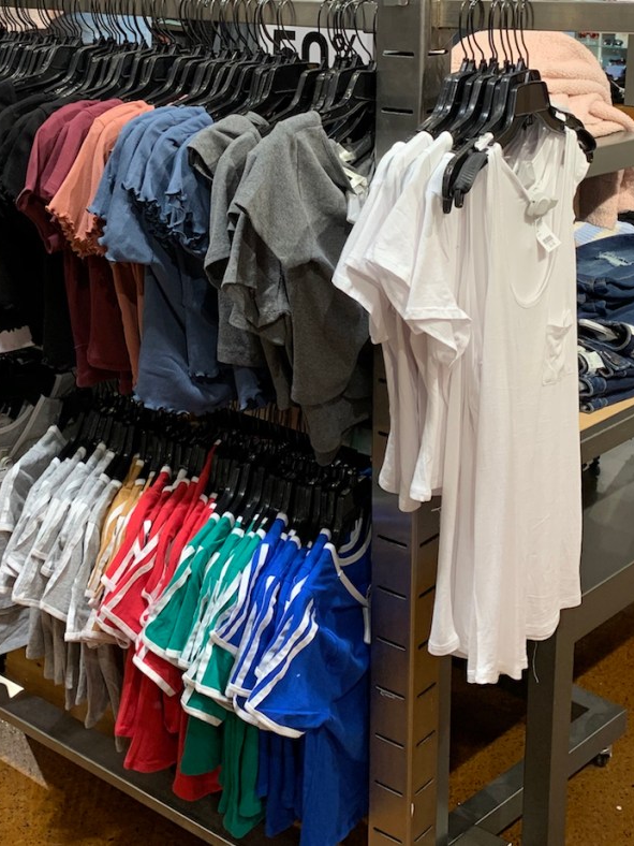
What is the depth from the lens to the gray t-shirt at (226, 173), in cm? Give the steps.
Edge pixels: (232, 114), (229, 366)
Physical size parallel to the image plane ≈ 32.4 cm
Apparent size = √((232 - 229)² + (366 - 114)²) = 252 px
Focal length ≈ 1250 px
Distance from the camera = focal length × physical size / apparent size = 1250 × 32.4 / 252 = 160.7 cm
